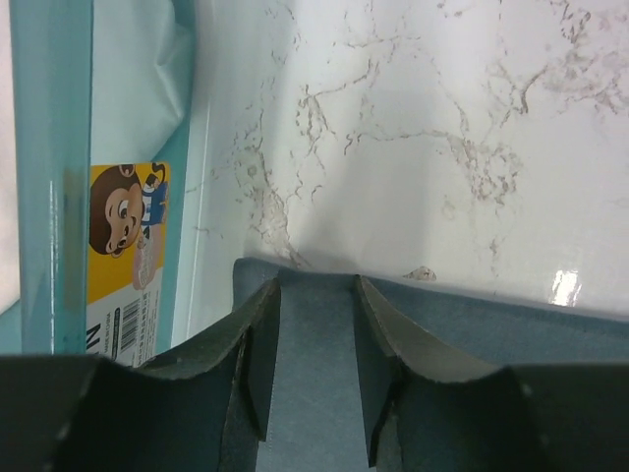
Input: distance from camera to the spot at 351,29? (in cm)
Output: That's 13.4 cm.
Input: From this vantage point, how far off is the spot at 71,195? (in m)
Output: It's 0.082 m away.
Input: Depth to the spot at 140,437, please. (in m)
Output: Depth: 0.041 m.
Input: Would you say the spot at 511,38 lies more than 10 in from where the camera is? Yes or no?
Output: No
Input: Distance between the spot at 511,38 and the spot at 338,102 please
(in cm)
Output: Estimated: 5.9 cm.
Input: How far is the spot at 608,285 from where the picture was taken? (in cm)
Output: Its depth is about 12.8 cm.
